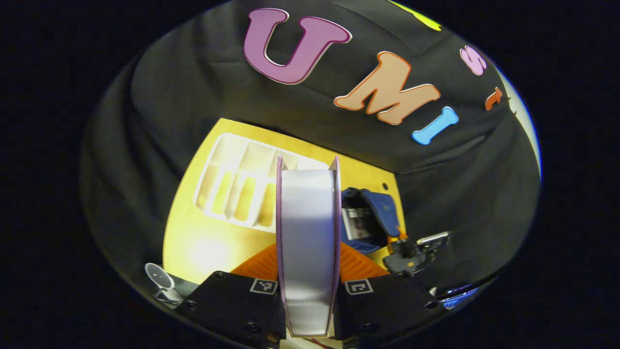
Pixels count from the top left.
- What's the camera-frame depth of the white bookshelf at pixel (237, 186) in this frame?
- Measured from the camera, the white bookshelf at pixel (237, 186) is 49.5 centimetres away.
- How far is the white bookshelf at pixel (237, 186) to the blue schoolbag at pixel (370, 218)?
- The Euclidean distance from the white bookshelf at pixel (237, 186) to the blue schoolbag at pixel (370, 218) measures 56.2 centimetres.
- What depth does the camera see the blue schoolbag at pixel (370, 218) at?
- The estimated depth of the blue schoolbag at pixel (370, 218) from the camera is 63.1 centimetres.
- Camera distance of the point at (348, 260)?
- In this image, the depth of the point at (348, 260) is roughly 9.5 centimetres.
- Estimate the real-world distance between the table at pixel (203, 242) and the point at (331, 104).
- The distance separating the table at pixel (203, 242) and the point at (331, 104) is roughly 64.3 centimetres.
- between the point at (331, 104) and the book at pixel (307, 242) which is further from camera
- For the point at (331, 104) versus the book at pixel (307, 242), the deeper object is the point at (331, 104).
